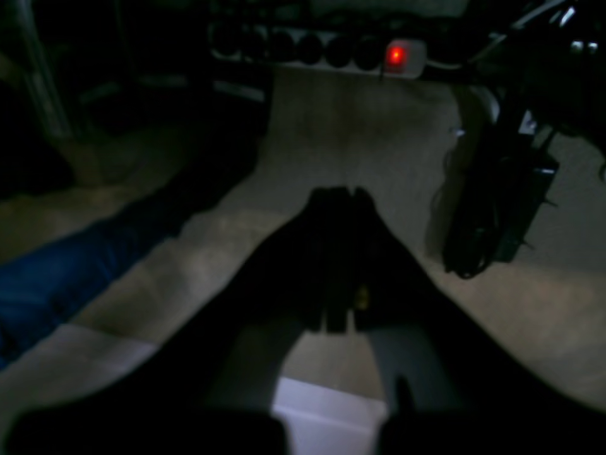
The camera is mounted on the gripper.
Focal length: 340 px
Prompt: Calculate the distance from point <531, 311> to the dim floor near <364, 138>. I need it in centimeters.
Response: about 49.6 centimeters

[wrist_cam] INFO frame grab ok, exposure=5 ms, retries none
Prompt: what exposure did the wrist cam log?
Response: The log shows an exposure of 5 ms.

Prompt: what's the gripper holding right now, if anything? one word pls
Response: Nothing

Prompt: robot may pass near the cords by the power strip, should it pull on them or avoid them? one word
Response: Avoid

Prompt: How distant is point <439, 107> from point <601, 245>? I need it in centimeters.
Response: about 38.8 centimeters

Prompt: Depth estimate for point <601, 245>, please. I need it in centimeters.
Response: about 57.1 centimeters

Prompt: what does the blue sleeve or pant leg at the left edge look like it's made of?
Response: It looks like it's made of fabric, possibly denim.

